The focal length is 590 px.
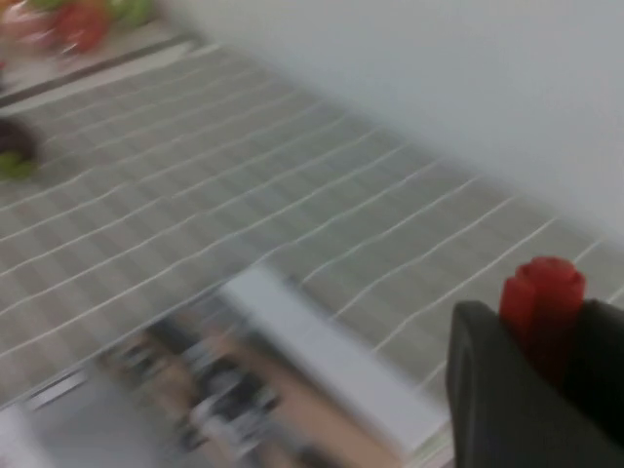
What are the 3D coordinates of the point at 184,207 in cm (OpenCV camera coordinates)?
(-12.9, -3.6, 63.6)

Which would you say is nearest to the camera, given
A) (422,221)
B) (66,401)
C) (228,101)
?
(66,401)

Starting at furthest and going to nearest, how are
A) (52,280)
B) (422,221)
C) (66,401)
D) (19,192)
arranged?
(19,192) → (422,221) → (52,280) → (66,401)

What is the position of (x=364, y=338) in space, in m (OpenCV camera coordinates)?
(0.050, 0.083, 0.498)

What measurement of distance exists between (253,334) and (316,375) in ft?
0.214

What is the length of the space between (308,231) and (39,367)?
274 mm

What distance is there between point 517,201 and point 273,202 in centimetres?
26.4

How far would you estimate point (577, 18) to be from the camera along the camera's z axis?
515mm

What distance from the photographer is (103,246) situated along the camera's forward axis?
1.935 feet

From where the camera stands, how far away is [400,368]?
0.474m

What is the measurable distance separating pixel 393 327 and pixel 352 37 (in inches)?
15.68

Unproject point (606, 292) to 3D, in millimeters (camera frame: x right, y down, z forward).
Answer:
(272, 47, 534)

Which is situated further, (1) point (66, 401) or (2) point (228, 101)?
(2) point (228, 101)

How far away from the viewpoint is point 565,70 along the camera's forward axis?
54.5 cm

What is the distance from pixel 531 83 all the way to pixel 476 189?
0.420 ft

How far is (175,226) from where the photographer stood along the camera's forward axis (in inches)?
24.07

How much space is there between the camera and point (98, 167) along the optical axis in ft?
2.282

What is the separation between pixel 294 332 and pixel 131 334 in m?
0.137

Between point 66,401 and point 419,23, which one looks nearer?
point 66,401

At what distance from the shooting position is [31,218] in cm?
62.5

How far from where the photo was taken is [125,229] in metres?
0.608

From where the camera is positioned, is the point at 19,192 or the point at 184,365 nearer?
the point at 184,365

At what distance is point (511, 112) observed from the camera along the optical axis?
2.010ft
